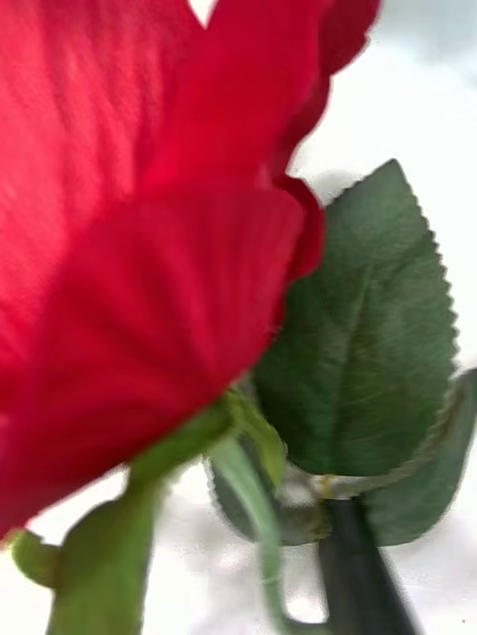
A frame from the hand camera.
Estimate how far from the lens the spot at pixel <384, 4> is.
About 8.8 centimeters
